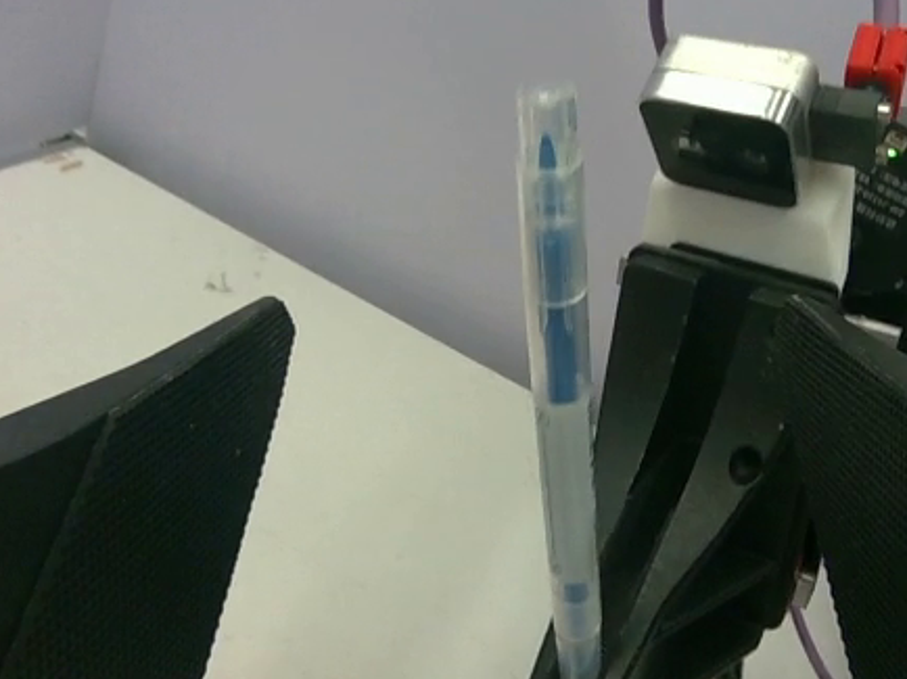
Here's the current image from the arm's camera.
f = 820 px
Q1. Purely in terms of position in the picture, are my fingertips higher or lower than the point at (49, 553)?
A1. higher

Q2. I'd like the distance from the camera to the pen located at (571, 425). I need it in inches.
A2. 5.5 inches

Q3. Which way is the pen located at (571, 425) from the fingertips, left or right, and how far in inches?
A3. right by 0.3 inches

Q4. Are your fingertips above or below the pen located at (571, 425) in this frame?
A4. above

